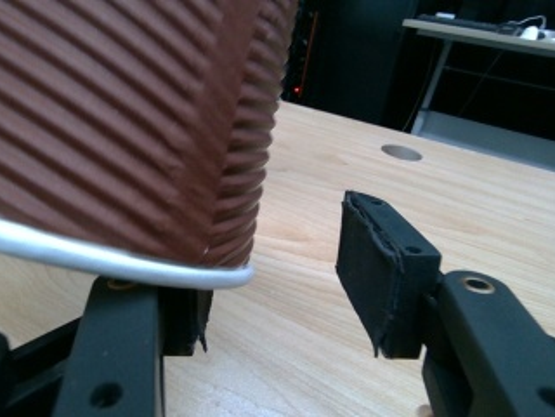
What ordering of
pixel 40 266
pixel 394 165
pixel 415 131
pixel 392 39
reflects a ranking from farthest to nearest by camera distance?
pixel 415 131 → pixel 392 39 → pixel 394 165 → pixel 40 266

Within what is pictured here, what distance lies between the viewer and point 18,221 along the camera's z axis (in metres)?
0.07

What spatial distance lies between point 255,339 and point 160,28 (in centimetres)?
16.3

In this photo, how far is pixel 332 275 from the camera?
0.25 meters

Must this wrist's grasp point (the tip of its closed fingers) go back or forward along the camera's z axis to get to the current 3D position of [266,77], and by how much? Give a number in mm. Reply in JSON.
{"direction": "back", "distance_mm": 22}

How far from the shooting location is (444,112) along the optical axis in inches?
69.48

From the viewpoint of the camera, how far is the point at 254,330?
201mm

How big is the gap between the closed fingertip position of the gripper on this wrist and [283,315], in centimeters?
11.5

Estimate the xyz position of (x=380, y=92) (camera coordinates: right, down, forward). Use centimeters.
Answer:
(42.9, -48.4, 161.7)

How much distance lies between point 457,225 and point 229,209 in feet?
0.97

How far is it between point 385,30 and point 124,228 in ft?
5.58

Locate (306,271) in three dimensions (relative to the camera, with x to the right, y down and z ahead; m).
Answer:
(0.018, 0.042, 0.251)

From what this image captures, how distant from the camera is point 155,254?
70 millimetres

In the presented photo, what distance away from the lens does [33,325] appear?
0.589ft

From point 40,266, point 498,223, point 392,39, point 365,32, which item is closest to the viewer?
point 40,266

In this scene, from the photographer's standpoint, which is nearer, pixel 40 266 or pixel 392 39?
pixel 40 266

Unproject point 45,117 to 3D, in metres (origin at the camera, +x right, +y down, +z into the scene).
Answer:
(-0.043, -0.017, 0.066)

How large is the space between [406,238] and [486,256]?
0.25m

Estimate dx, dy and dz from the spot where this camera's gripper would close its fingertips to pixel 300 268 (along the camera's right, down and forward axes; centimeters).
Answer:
(1.5, 3.1, 14.0)

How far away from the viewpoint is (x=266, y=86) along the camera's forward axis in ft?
0.30

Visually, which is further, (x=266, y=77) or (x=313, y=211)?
(x=313, y=211)

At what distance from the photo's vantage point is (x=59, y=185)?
2.72 inches

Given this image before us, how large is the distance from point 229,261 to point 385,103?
5.421ft

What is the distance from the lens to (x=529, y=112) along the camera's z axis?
1632 mm

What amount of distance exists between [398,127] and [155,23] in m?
2.01

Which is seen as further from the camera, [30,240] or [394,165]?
[394,165]

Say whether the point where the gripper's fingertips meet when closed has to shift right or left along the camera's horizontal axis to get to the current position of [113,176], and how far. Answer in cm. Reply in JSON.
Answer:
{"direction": "left", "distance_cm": 3.3}
